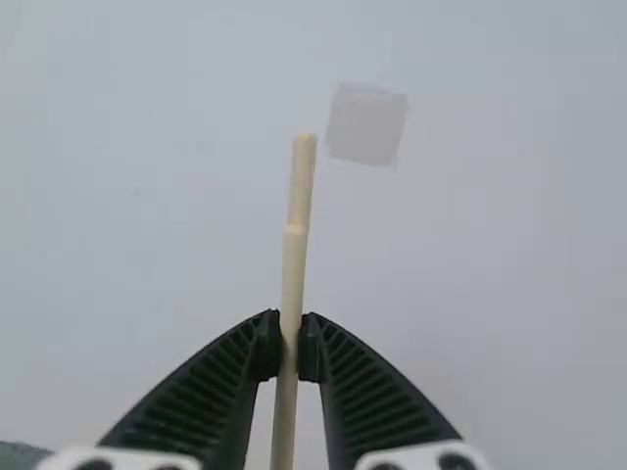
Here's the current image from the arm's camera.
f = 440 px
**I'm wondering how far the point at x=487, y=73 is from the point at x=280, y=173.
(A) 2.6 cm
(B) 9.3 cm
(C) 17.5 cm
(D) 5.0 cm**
(C) 17.5 cm

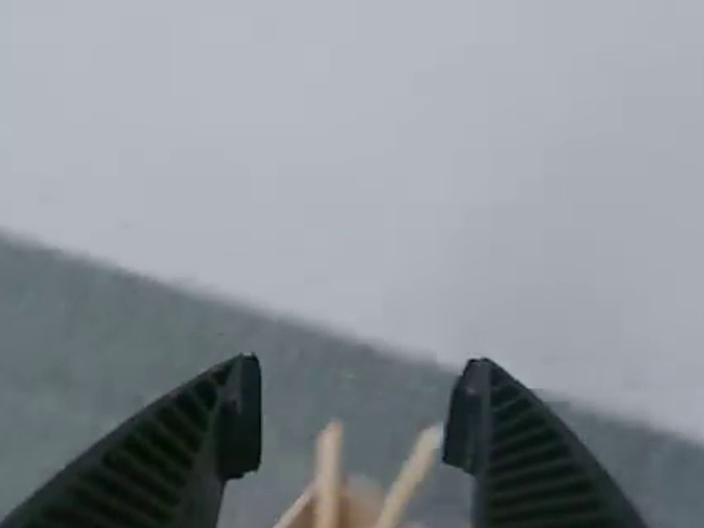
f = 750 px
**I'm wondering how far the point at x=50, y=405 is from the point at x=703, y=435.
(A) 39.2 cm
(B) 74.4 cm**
(A) 39.2 cm

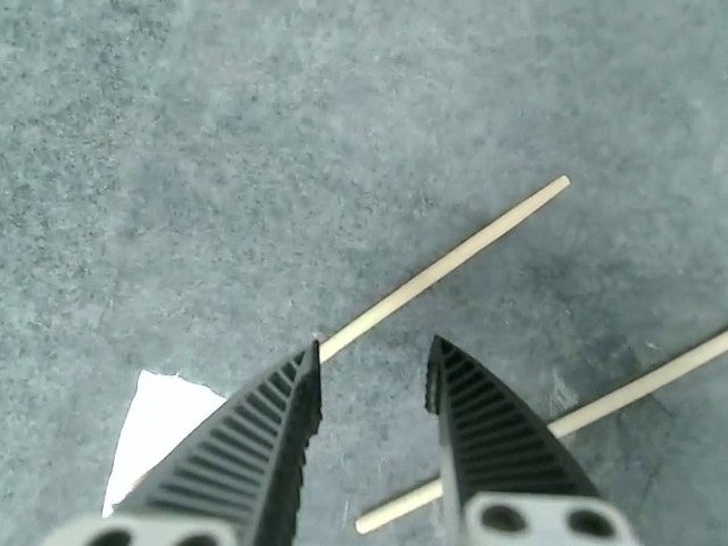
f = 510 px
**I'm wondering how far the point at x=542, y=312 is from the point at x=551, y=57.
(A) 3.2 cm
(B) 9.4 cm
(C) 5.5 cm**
(B) 9.4 cm

